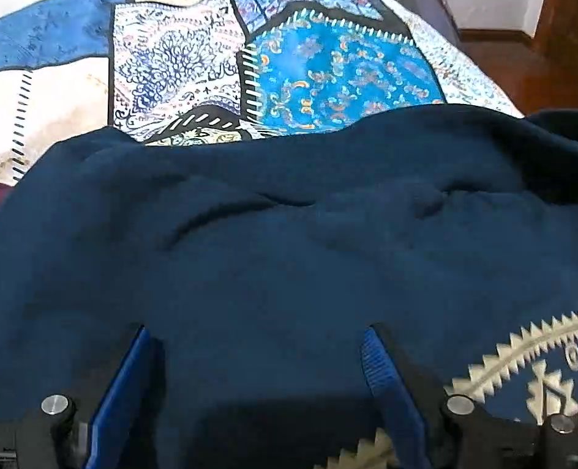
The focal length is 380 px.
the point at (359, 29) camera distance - 375 mm
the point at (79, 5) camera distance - 387 mm
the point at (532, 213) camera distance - 190 mm
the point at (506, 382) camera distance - 111 mm
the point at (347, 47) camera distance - 353 mm
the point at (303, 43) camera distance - 331 mm
